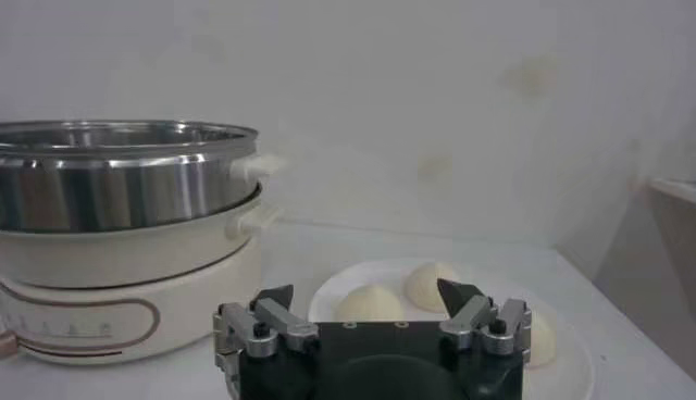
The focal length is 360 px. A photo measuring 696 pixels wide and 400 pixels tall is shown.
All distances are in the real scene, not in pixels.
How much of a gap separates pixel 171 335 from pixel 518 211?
63.5 cm

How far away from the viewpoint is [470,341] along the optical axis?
0.152 meters

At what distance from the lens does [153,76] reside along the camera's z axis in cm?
73.8

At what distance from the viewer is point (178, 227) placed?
1.130ft

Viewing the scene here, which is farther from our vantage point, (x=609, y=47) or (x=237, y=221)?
(x=609, y=47)

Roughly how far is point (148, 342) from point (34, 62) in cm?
75.8

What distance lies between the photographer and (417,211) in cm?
73.9

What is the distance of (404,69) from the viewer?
655 mm

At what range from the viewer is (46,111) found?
78.2 centimetres

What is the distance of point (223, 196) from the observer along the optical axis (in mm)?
385

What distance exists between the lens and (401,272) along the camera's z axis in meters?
0.548

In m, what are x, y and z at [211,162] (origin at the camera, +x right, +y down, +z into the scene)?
(-0.141, -0.045, 0.363)

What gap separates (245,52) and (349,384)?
28.13 inches

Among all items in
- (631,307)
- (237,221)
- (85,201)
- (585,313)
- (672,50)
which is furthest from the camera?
(631,307)

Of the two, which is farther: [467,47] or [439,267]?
[467,47]

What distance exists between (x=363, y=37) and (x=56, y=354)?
24.68 inches

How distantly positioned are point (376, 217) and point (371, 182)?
3.06 inches

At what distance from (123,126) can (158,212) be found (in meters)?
0.301

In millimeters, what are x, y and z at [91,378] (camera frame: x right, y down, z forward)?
(-256, 170, 351)

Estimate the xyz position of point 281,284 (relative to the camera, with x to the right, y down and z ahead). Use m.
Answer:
(-0.104, 0.116, 0.535)

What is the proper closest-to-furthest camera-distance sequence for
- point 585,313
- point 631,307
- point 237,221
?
point 237,221, point 585,313, point 631,307

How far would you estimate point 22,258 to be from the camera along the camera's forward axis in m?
0.316

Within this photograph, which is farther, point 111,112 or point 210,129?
point 111,112
